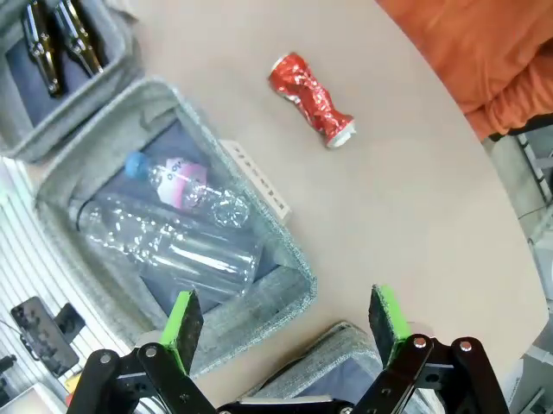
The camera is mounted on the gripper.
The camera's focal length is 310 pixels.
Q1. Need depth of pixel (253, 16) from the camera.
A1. roughly 17.2 in

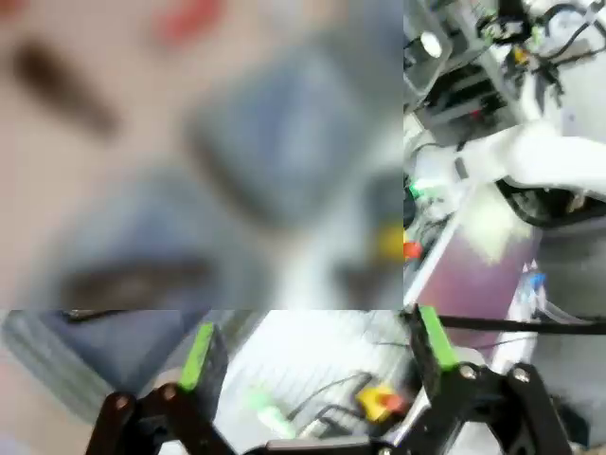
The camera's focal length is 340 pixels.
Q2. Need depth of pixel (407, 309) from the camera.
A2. roughly 32.5 in

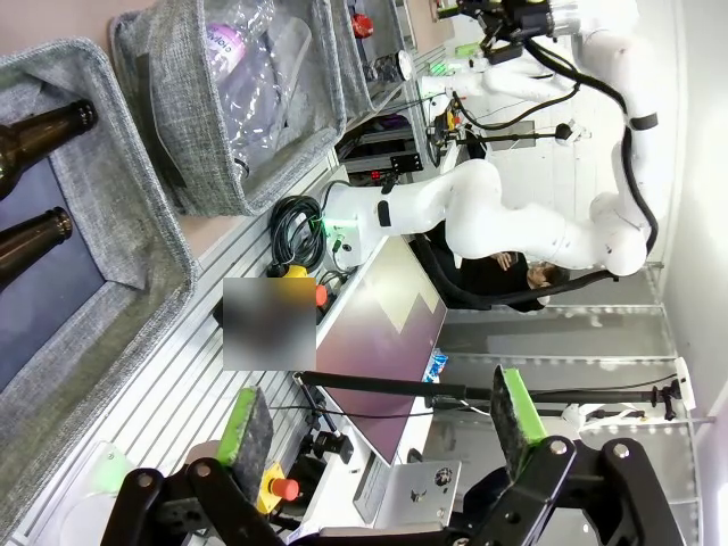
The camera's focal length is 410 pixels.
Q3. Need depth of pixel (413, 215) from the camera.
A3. roughly 33.7 in

